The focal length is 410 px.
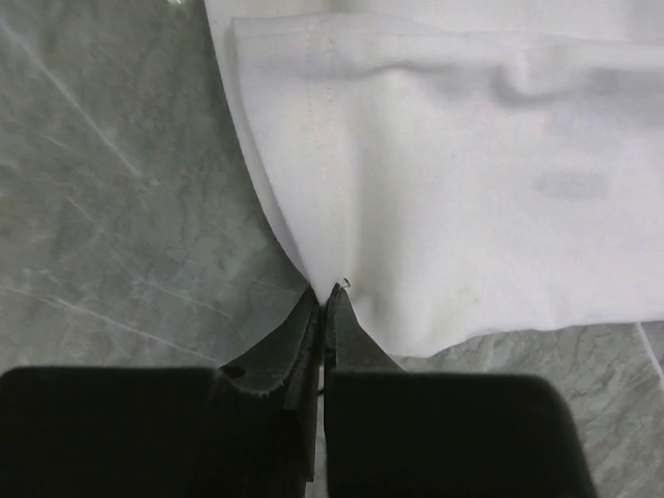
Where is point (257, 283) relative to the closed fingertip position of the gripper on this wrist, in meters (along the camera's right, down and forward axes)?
(-0.026, -0.004, 0.006)

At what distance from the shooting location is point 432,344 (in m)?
0.163

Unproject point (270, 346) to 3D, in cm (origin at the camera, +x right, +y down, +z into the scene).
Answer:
(-1.6, 2.2, 9.1)

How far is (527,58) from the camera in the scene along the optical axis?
12.8cm

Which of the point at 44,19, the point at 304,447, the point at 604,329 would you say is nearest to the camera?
the point at 304,447

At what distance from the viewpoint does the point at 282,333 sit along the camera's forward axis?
0.099 metres

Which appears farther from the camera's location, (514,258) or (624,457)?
(624,457)

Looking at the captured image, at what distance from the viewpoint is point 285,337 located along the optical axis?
9.6 cm

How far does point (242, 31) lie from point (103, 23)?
0.132 feet

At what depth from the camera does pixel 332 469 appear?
3.0cm

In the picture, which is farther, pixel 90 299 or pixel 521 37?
pixel 90 299

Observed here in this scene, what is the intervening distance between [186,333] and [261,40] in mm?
111

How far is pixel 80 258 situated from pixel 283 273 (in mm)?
73

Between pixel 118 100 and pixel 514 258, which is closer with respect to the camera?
pixel 118 100

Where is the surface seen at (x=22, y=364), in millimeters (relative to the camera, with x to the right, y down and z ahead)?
(-127, 47, 161)

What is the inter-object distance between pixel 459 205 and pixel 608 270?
0.071 m

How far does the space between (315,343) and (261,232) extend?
0.213ft

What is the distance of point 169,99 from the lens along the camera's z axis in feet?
0.417

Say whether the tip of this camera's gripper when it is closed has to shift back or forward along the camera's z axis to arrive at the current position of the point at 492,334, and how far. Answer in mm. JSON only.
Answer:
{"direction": "forward", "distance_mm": 24}

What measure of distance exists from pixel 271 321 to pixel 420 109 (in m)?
0.096

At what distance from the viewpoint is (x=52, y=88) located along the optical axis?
0.123m

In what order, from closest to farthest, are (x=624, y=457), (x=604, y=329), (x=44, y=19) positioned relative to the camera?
(x=44, y=19), (x=604, y=329), (x=624, y=457)

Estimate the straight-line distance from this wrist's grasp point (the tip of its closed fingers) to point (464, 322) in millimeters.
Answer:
57

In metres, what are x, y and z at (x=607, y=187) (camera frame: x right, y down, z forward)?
(0.099, -0.022, 0.150)

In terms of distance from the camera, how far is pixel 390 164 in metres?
0.140

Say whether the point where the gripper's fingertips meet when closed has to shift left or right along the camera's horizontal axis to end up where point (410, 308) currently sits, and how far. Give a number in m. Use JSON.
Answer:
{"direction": "right", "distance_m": 0.032}

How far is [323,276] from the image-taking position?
5.86 inches
